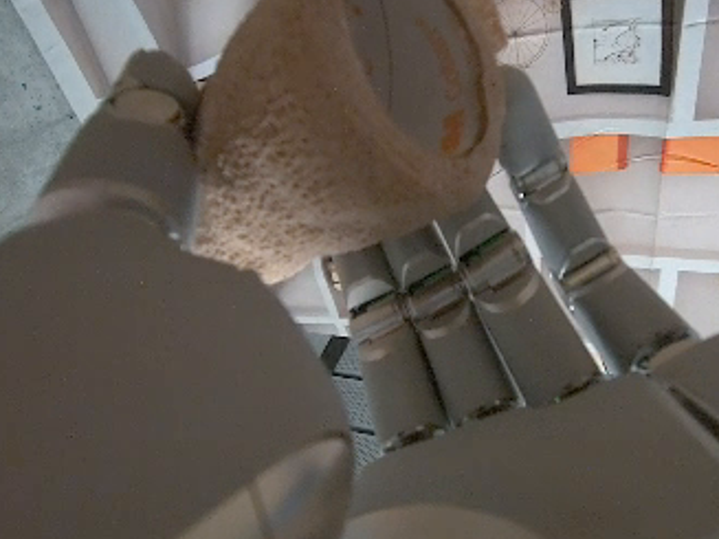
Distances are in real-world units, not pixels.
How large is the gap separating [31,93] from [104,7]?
9.93 inches

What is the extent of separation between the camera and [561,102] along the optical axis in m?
0.524

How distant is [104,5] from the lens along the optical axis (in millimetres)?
708

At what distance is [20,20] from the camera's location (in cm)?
84.2

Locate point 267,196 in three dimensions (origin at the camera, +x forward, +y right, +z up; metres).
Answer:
(0.091, -0.016, 0.012)

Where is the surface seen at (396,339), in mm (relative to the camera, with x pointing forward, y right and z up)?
(119, 10, -16)

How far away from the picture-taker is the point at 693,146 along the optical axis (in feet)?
1.595

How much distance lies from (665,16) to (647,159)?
0.135 m

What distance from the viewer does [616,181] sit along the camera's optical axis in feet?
1.777

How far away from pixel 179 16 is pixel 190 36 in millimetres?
23

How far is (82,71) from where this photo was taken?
2.614ft

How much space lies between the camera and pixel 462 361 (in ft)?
0.355

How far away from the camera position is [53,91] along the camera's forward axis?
883 mm

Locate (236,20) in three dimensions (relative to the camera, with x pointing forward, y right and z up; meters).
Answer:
(0.649, -0.150, 0.286)

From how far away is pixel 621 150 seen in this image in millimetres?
523
